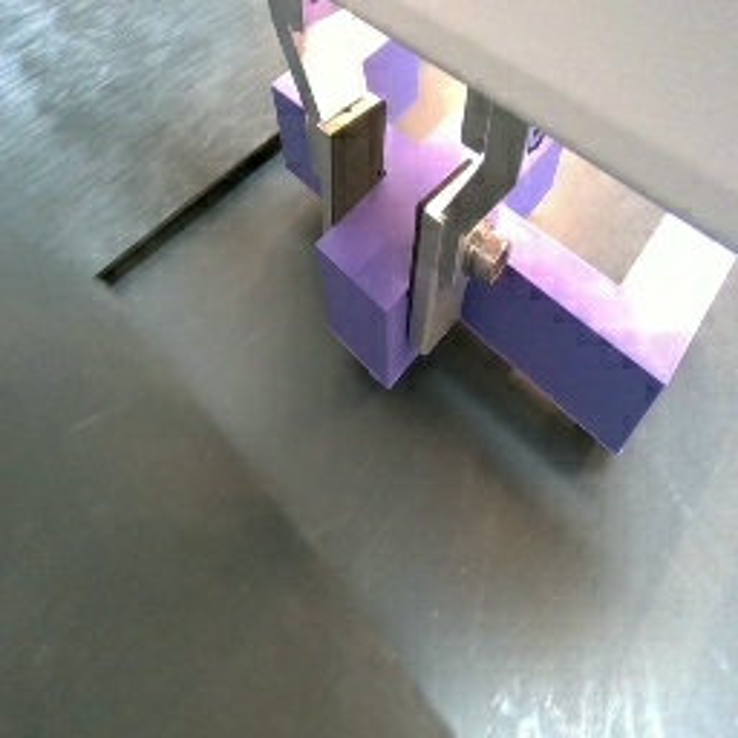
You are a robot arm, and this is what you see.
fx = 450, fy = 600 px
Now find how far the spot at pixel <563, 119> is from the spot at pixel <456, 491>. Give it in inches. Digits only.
3.8
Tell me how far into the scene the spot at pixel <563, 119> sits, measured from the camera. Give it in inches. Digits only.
2.5
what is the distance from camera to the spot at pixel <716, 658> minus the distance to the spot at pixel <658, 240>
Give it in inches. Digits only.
-0.9
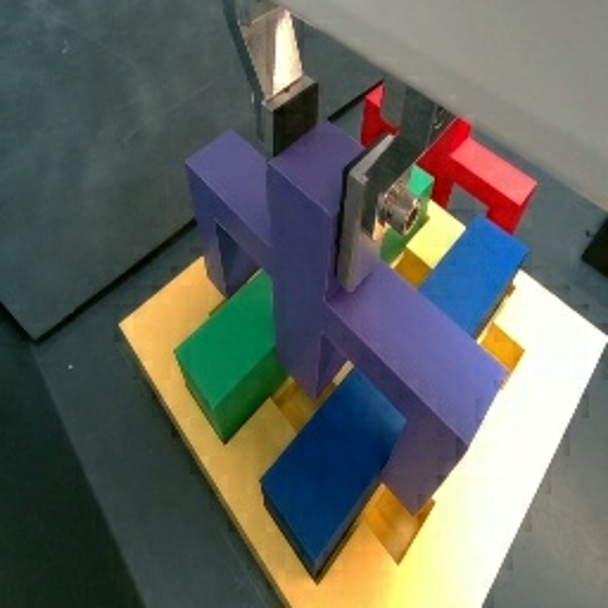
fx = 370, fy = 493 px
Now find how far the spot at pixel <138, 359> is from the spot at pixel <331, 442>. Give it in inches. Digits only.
5.2
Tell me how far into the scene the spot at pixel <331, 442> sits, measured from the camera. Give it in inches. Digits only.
7.1
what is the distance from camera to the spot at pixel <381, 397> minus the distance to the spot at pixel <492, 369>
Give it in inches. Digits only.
2.2
